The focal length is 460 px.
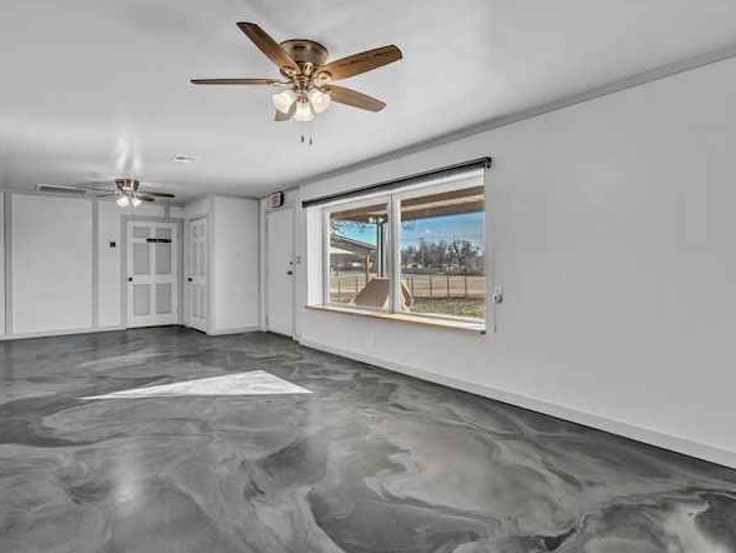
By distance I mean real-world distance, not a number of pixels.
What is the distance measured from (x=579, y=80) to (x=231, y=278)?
614cm

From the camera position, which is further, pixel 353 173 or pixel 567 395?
pixel 353 173

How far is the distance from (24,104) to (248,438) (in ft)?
9.69

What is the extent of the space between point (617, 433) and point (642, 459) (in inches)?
15.8

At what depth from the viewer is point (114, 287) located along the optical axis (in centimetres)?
799

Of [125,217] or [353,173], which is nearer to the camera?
[353,173]

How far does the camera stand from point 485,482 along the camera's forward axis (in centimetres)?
251

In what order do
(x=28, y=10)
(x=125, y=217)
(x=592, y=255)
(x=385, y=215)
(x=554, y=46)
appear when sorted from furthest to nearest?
(x=125, y=217)
(x=385, y=215)
(x=592, y=255)
(x=554, y=46)
(x=28, y=10)

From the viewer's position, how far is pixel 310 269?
642 cm

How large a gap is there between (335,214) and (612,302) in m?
3.94

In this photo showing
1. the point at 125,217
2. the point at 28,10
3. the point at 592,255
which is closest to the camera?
the point at 28,10

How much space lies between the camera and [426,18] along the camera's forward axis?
89.5 inches

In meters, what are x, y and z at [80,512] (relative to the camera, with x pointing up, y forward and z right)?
(-1.12, 2.16, -1.37)

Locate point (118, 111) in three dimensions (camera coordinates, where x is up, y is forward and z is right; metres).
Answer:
(1.29, 3.53, -1.96)

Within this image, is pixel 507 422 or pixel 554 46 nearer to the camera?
pixel 554 46

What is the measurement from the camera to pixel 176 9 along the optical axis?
6.99ft

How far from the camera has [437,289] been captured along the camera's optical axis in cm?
487

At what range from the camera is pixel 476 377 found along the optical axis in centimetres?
417

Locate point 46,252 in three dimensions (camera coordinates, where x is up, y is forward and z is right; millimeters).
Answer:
(395, 7315, -5218)

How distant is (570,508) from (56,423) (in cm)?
346

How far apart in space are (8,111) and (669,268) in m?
4.88

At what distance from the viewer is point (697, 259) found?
2.82 meters

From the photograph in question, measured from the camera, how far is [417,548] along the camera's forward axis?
193cm
